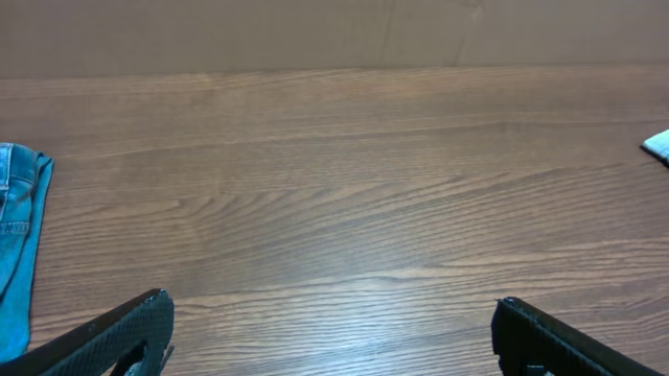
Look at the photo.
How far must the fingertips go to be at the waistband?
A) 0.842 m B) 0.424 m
B)
